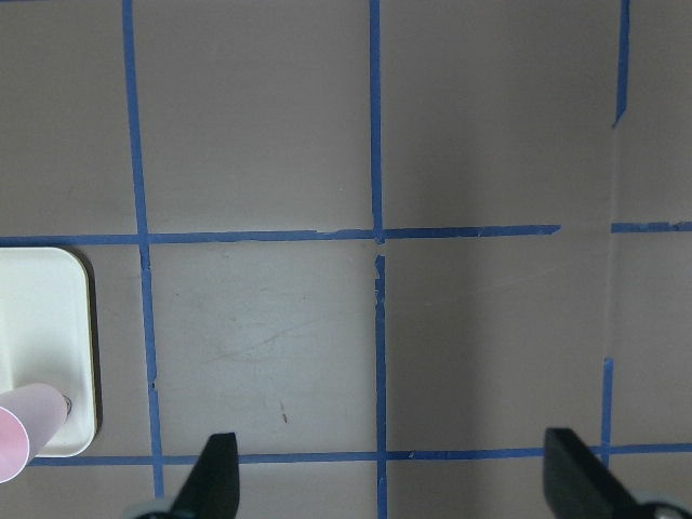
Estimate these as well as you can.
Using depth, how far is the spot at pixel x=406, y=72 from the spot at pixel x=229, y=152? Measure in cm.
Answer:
19.1 cm.
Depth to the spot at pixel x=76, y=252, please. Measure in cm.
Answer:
51.1 cm.
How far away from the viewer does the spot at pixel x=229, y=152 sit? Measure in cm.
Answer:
50.0 cm.
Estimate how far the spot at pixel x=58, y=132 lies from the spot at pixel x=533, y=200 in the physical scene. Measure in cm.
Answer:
47.9 cm.
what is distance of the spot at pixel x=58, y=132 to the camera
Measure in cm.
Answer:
49.7 cm.
